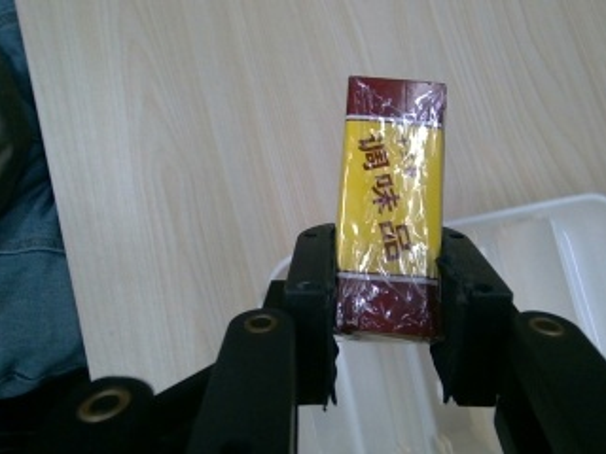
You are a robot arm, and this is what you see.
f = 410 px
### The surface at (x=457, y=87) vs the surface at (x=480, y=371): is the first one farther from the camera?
Yes.

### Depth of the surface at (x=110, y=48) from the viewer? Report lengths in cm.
Approximately 29.3 cm.

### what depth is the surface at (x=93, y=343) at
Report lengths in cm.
Approximately 26.1 cm.

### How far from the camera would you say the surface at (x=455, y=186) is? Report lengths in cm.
Approximately 28.7 cm.

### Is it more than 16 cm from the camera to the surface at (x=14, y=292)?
Yes.

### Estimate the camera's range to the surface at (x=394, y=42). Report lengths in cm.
Approximately 30.3 cm.

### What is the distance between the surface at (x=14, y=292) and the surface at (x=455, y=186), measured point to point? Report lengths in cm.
Approximately 35.2 cm.

